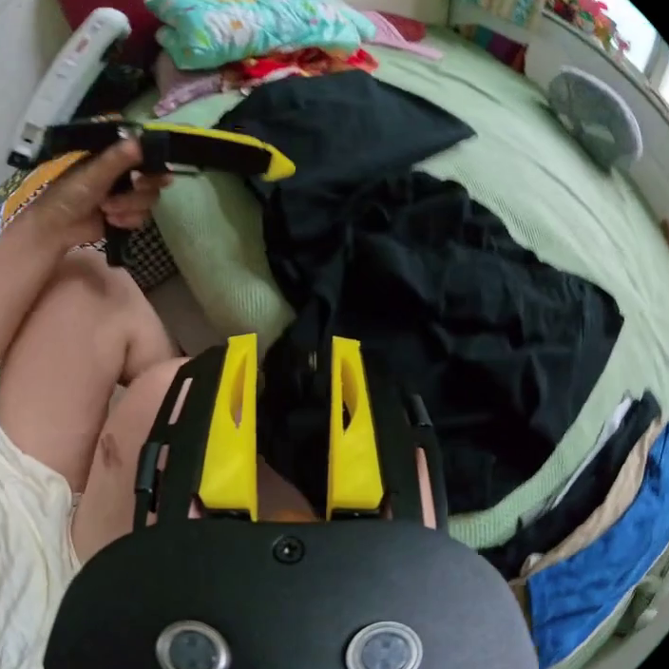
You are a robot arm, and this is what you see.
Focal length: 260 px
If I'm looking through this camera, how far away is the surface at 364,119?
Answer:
11.7 in
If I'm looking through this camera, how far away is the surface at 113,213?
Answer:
6.0 in
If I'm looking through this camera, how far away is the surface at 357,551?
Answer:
1.7 in
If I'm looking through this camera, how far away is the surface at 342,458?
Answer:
2.7 in
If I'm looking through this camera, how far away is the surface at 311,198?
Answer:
9.9 in
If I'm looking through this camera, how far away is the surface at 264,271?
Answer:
10.9 in
